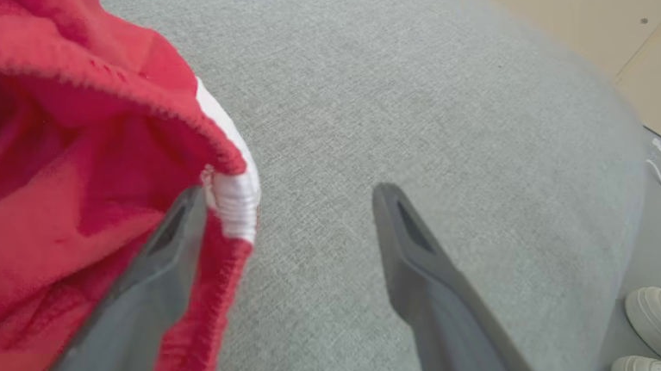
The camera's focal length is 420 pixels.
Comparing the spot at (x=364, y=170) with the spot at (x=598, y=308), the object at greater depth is the spot at (x=598, y=308).
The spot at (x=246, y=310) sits 13.9 centimeters from the camera.
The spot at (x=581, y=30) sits 101.4 centimeters from the camera.
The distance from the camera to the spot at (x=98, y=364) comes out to 6.0 centimeters.
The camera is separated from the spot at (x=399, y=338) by 16.1 centimeters.
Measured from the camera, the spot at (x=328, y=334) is 14.9 centimeters away.
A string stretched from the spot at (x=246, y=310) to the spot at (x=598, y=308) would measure 19.8 centimeters.
